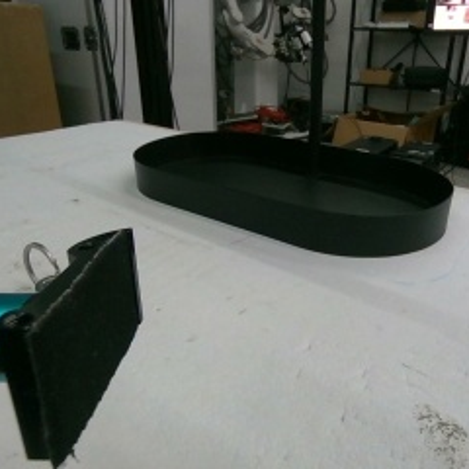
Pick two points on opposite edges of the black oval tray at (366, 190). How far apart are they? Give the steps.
Actual size ≈ 25.5 cm
Edge pixels: (135, 162), (446, 222)
Size in pixels = √((446 - 135)² + (222 - 162)²) = 317 px
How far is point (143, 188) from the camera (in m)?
0.374
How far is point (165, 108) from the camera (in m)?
1.444
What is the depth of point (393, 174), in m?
0.386
